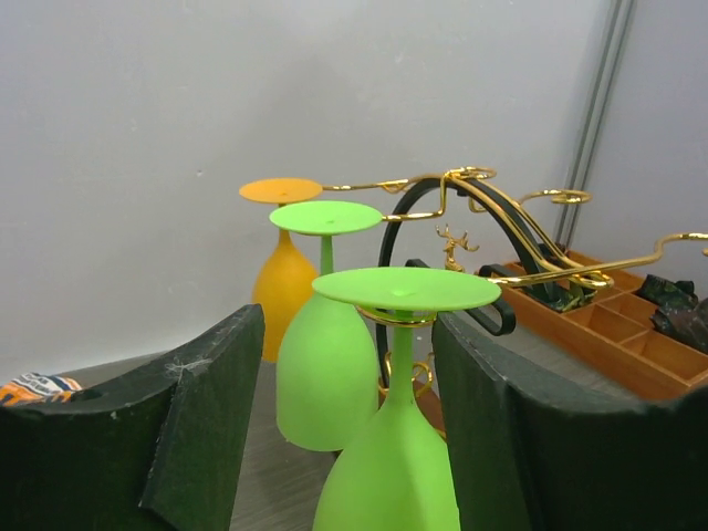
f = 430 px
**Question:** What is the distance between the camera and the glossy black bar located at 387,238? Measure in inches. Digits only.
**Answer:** 17.4

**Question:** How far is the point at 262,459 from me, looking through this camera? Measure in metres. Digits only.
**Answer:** 0.431

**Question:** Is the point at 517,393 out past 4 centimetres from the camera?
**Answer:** Yes

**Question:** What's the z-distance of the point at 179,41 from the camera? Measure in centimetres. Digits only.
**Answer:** 47.9

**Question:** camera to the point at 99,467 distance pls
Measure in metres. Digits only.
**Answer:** 0.056

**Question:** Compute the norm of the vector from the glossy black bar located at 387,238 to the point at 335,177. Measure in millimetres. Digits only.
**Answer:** 222

